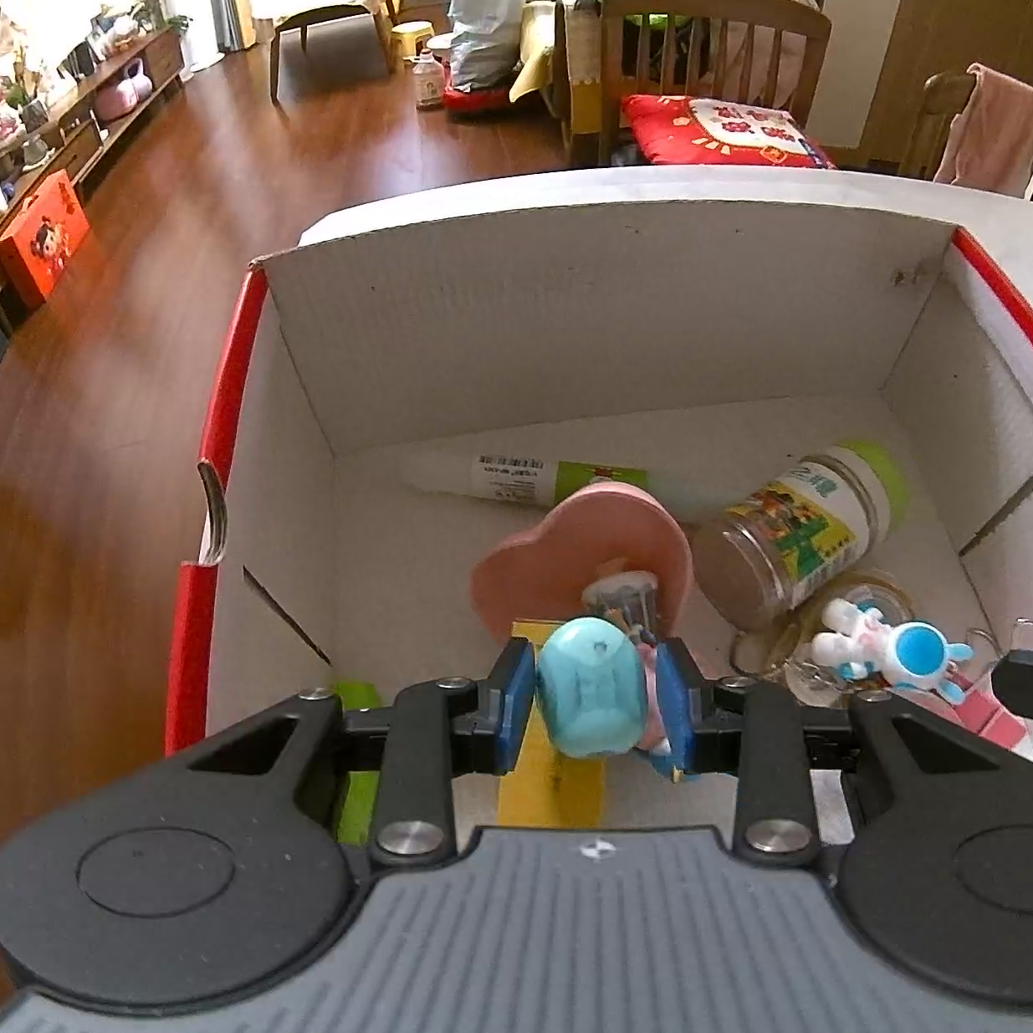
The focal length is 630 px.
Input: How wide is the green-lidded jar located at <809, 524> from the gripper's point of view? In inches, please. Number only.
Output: 1.6
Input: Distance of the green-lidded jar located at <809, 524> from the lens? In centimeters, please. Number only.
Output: 20.7
